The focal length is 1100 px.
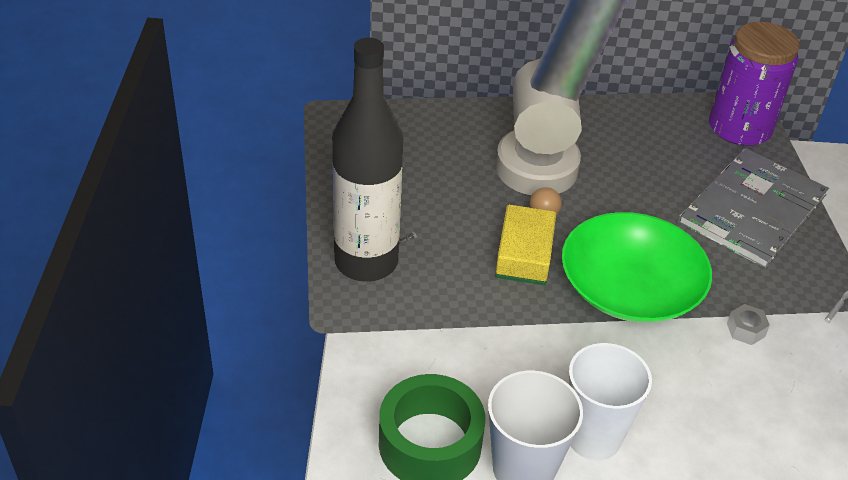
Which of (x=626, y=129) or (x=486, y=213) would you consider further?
(x=626, y=129)

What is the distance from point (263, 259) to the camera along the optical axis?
2141 millimetres

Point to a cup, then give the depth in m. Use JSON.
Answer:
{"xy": [607, 385], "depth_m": 1.116}

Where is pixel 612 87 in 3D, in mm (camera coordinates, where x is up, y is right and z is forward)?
(260, 321, 1869)

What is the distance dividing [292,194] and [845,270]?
4.078ft

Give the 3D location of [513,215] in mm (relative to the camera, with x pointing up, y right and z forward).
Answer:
(29, 107, 1311)

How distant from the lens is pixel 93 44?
2625 mm

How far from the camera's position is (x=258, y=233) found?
86.30 inches

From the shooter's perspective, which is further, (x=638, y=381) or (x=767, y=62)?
(x=767, y=62)

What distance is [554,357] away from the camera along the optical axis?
3.952 ft

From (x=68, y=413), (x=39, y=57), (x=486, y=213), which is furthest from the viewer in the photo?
(x=39, y=57)

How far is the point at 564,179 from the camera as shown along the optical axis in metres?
1.378

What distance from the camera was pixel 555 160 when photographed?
138.1cm

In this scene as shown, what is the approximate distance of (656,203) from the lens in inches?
54.80

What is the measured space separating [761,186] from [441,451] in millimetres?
610

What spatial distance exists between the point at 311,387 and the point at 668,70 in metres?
0.820

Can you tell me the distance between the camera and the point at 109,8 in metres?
2.737

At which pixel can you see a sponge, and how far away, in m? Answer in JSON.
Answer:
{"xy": [526, 245], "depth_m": 1.275}

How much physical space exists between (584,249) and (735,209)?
218 mm
